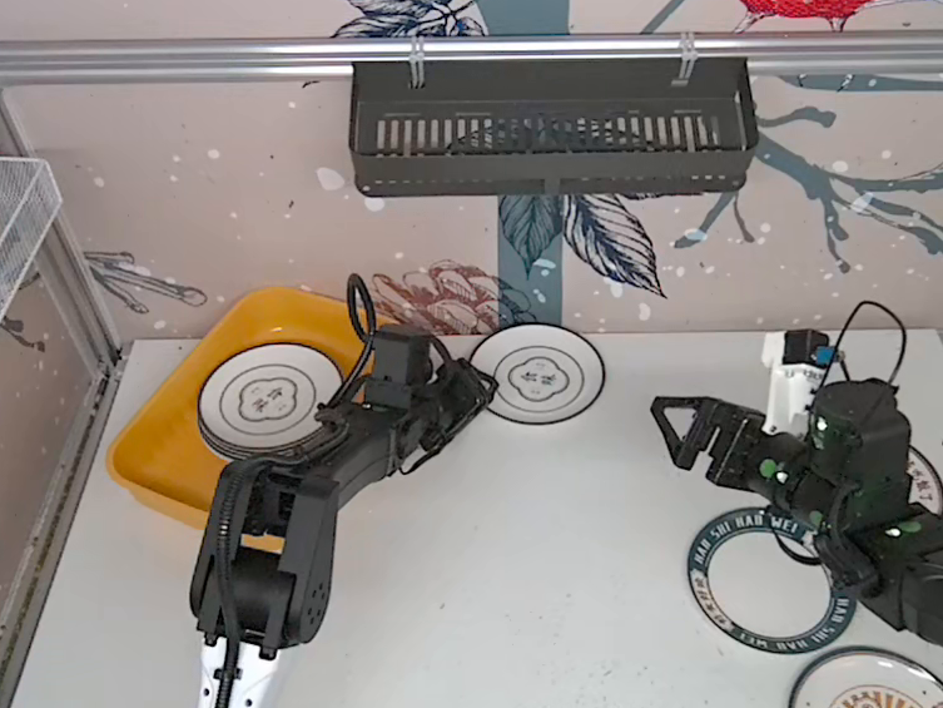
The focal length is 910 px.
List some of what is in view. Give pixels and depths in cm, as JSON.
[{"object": "black hanging wire basket", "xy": [474, 129], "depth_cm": 107.1}]
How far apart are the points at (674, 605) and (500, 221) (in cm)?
51.0
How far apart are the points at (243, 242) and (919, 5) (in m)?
0.808
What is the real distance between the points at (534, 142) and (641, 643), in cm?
58.0
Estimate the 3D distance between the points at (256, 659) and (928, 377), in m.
0.946
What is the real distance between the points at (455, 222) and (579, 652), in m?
0.541
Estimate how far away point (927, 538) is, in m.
0.641
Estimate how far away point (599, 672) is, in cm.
93.0
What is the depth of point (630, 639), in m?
0.954
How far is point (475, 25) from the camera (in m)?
0.958
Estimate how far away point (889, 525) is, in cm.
66.1
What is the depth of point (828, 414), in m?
0.663
